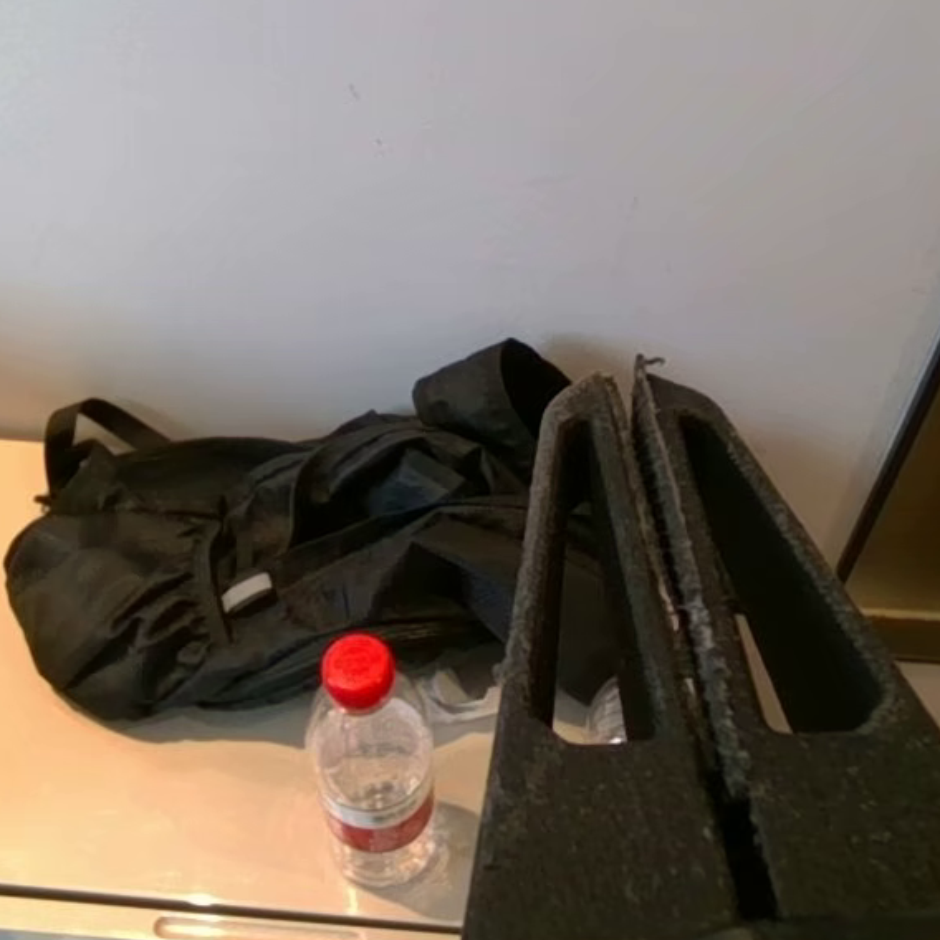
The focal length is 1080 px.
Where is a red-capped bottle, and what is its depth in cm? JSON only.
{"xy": [368, 732], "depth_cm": 52.6}
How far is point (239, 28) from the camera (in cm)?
60.0
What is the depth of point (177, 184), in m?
0.684
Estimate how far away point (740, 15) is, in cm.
56.5
